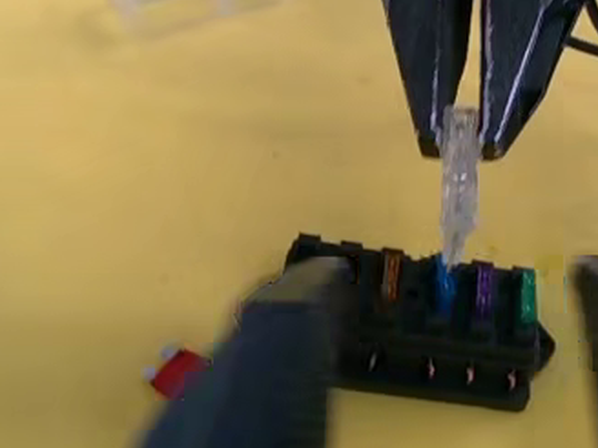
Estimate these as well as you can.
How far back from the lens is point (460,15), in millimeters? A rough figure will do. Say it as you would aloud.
Ninety-eight millimetres.

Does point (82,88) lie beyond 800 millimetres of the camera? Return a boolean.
False

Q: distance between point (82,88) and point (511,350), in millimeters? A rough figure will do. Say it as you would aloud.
Two hundred thirty-nine millimetres.

